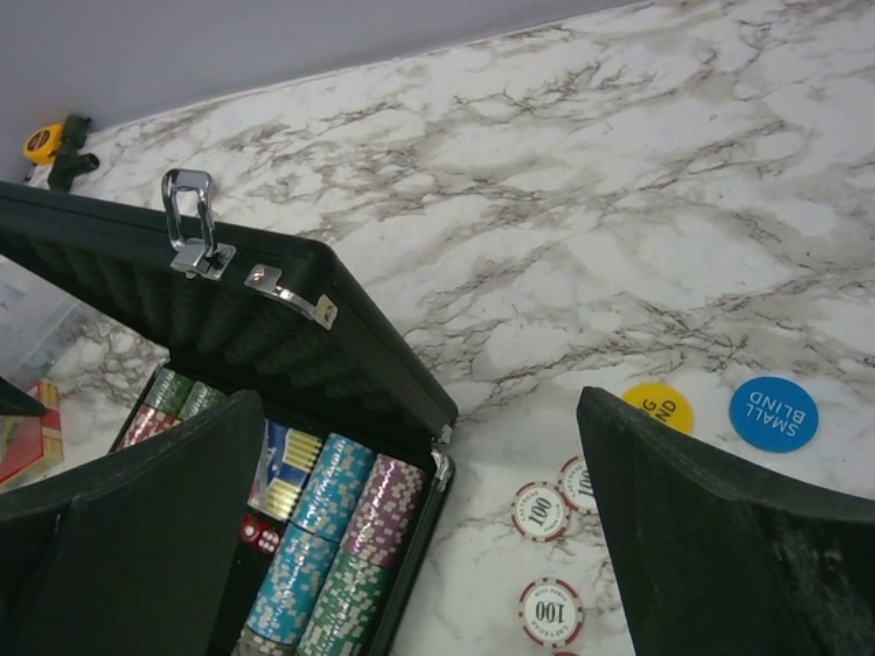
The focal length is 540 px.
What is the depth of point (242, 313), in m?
0.300
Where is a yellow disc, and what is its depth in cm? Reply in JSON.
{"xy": [658, 399], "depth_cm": 37.3}
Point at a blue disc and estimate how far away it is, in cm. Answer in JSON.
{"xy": [773, 413], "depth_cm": 34.6}
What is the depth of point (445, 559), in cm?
37.4
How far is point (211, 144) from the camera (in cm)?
66.8
